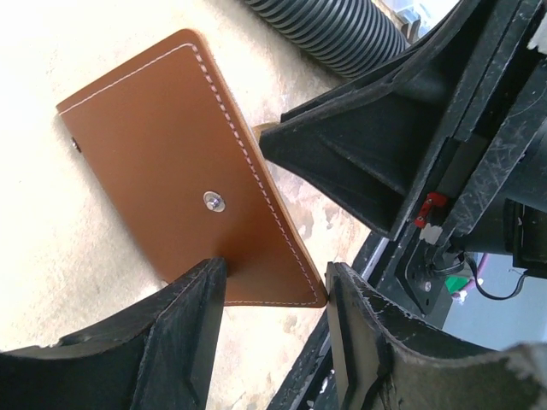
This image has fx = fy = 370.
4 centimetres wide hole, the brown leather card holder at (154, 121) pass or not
no
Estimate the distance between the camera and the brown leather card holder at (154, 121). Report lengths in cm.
12.5 centimetres
